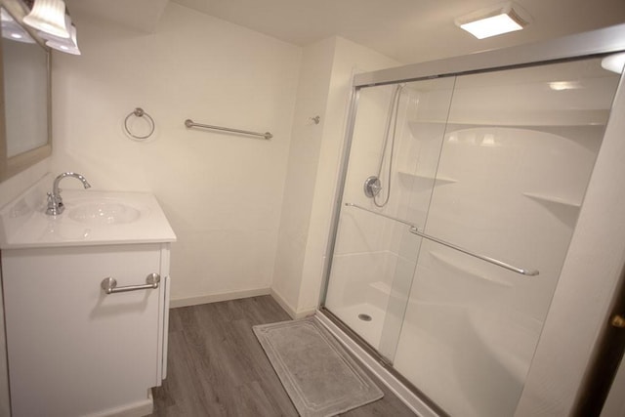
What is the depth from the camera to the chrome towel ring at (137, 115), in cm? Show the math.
Edge pixels: (139, 107), (139, 140)
Actual size parallel to the image plane ≈ 21.3 cm
Apparent size = 140 - 107 = 33 px
Focal length ≈ 290 px
Distance = focal length · actual size / apparent size = 290 · 21.3 / 33 = 187.2 cm
